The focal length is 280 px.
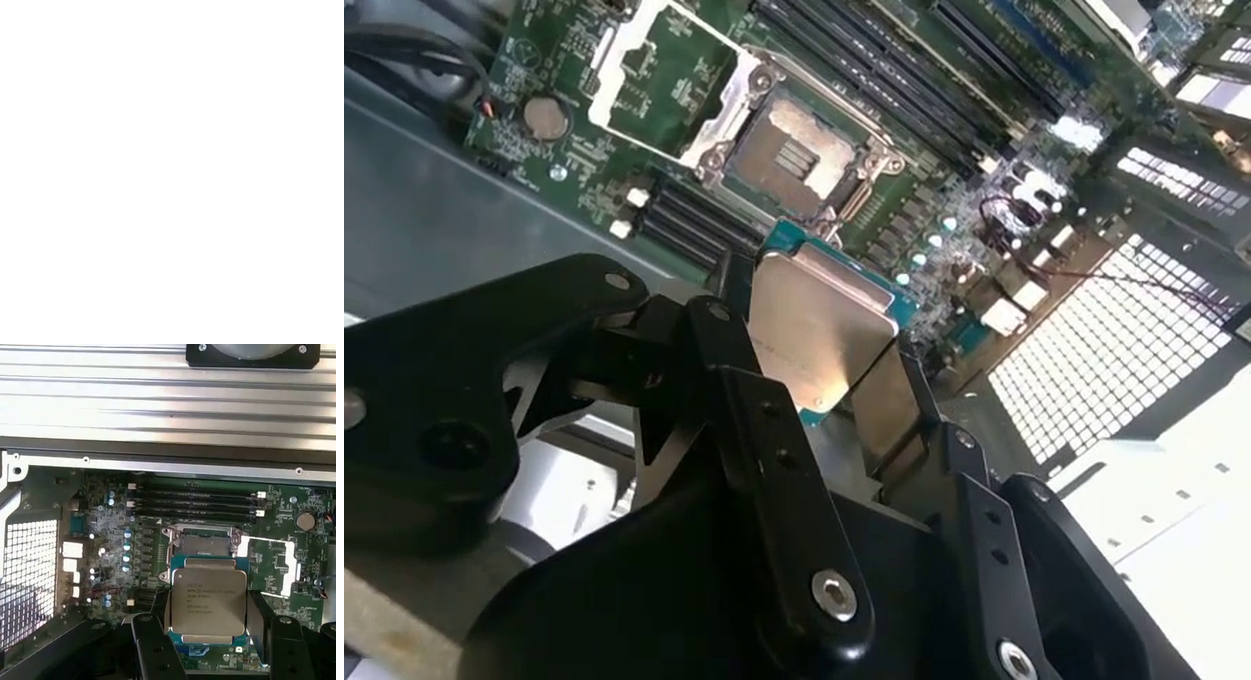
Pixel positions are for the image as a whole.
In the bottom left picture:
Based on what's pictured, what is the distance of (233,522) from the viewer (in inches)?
12.58

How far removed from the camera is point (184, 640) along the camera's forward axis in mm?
159

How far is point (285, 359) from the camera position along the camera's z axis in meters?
0.162

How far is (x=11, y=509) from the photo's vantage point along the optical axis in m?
0.217

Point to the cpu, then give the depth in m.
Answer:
(205,601), 0.158 m

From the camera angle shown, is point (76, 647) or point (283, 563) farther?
point (283, 563)

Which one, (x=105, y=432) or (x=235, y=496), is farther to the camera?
(x=235, y=496)

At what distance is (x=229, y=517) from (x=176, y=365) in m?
0.188

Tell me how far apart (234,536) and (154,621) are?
0.736 ft

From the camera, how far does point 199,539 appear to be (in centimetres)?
32.6

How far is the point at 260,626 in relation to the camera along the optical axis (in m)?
0.121

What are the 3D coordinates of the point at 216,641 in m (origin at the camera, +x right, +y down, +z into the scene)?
(0.028, 0.075, 0.158)

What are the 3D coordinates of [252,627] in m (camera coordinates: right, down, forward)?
(0.044, 0.060, 0.139)

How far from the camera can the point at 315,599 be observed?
311 mm

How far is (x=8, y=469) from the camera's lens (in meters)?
0.199

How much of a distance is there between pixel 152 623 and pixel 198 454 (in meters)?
0.109

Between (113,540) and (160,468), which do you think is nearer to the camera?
(160,468)

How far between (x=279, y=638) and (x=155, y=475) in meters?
0.262
